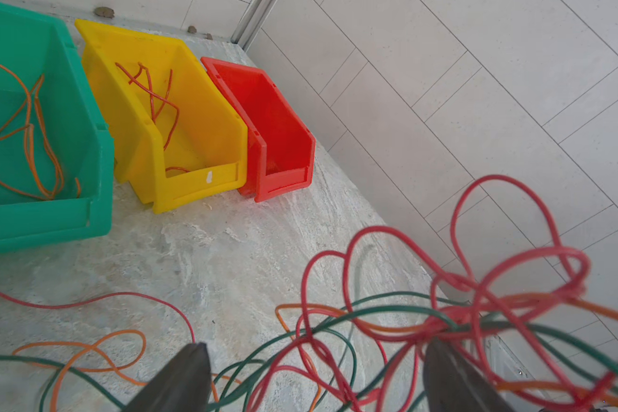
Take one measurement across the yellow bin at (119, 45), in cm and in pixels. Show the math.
True span ≈ 17.8 cm
Opposite edges: (146, 33), (195, 200)
Apparent span = √((195 - 146)² + (200 - 33)²) = 174 px
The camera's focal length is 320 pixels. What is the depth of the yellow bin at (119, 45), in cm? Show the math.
Depth = focal length × true span / apparent span = 320 × 17.8 / 174 = 32.7 cm
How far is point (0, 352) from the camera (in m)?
0.189
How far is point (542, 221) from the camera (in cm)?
54.9
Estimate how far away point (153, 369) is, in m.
0.234
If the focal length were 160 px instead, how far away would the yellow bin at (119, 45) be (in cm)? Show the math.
Depth = focal length × true span / apparent span = 160 × 17.8 / 174 = 16.4 cm
